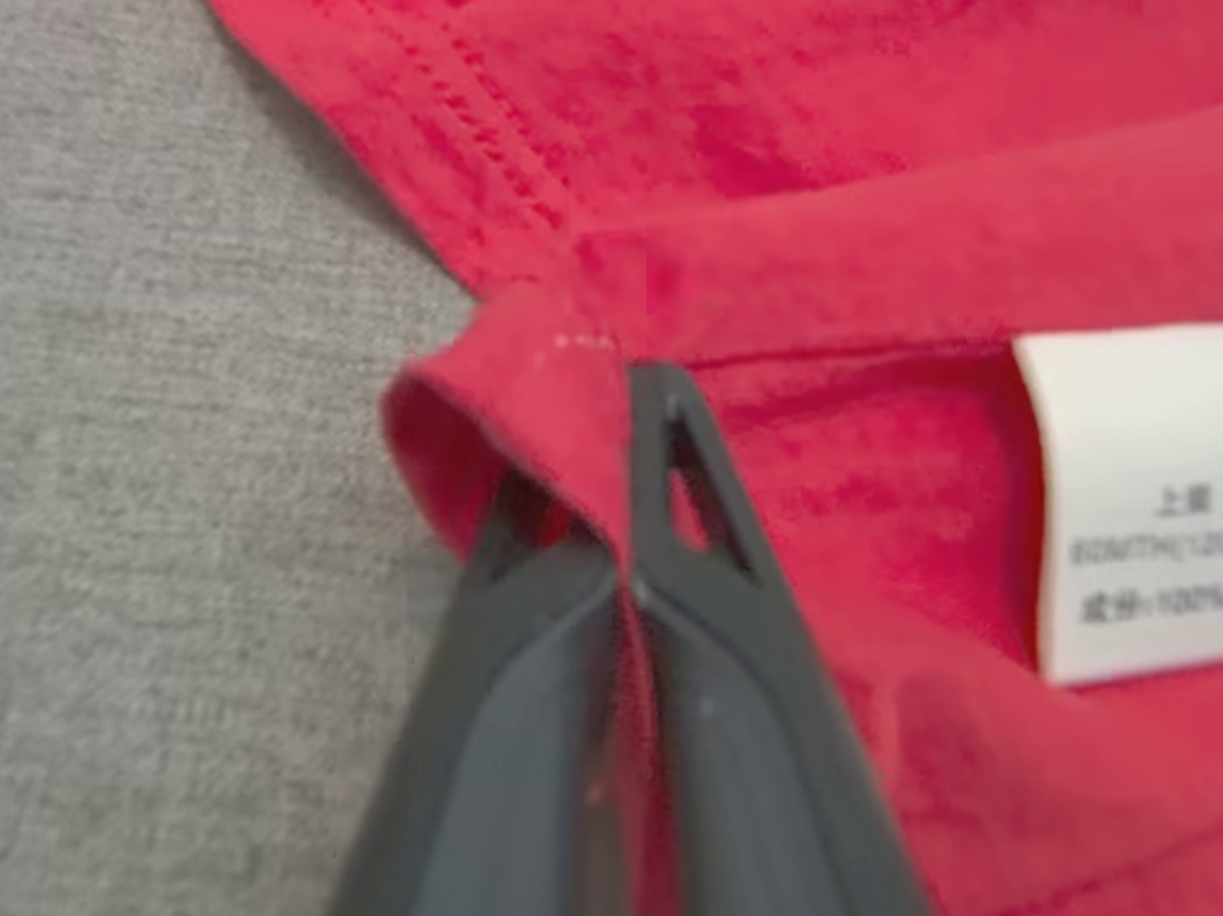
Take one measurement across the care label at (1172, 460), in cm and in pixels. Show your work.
Real size: about 3.2 cm
Opposite edges: (1162, 328), (1189, 666)
Size in the image = sqrt((1189 - 1162)^2 + (666 - 328)^2) = 339 px
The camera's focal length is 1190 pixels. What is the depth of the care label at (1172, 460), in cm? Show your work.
Depth = focal length * real size / size in the image = 1190 * 3.2 / 339 = 11.2 cm
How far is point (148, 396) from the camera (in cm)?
11.7
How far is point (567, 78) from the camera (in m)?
0.137
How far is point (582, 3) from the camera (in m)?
0.139
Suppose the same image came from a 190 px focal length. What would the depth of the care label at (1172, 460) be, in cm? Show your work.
Depth = focal length * real size / size in the image = 190 * 3.2 / 339 = 1.8 cm
